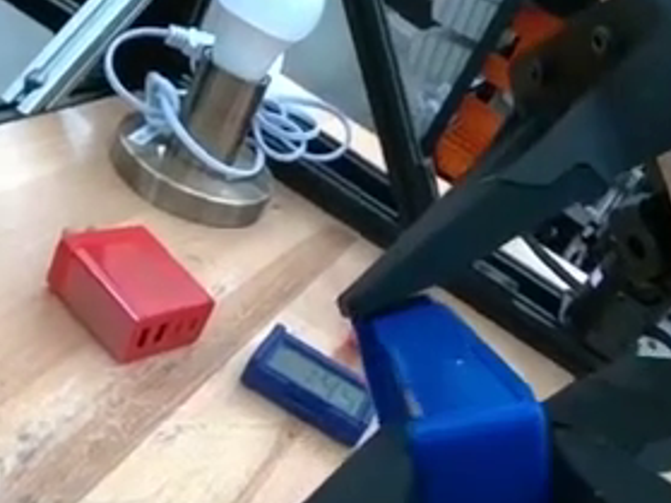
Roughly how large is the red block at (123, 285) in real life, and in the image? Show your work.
True span ≈ 6.4 cm
Opposite edges: (76, 234), (179, 345)
Apparent span = √((179 − 76)² + (345 − 234)²) = 151 px
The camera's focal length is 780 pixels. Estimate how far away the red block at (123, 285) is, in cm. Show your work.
Depth = focal length × true span ÷ apparent span = 780 × 6.4 ÷ 151 = 33.1 cm
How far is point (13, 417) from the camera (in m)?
0.278
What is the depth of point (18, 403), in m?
0.283
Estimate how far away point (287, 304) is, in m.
0.421
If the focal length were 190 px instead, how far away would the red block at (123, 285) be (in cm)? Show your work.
Depth = focal length × true span ÷ apparent span = 190 × 6.4 ÷ 151 = 8.1 cm
